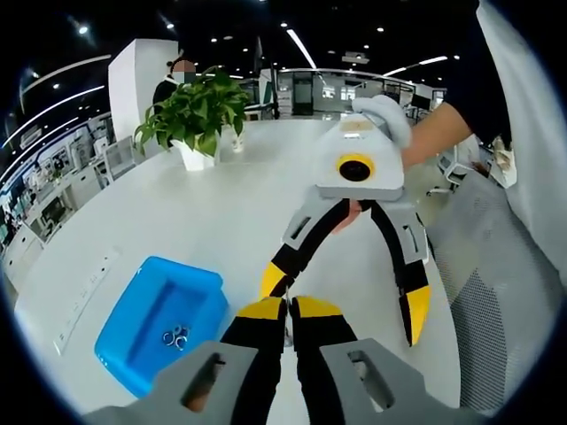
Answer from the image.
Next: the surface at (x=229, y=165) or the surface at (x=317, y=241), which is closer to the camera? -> Of the surface at (x=229, y=165) and the surface at (x=317, y=241), nearest the camera position is the surface at (x=317, y=241).
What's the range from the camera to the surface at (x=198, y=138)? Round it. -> The surface at (x=198, y=138) appears at a camera distance of 46 cm.
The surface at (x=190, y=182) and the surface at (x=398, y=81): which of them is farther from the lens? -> Of the surface at (x=190, y=182) and the surface at (x=398, y=81), the one farther from the camera is the surface at (x=398, y=81).
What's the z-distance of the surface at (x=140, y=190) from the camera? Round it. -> Looking through the camera, the surface at (x=140, y=190) is about 49 cm away.
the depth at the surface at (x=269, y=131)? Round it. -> From where the picture was taken, the surface at (x=269, y=131) is about 107 cm away.
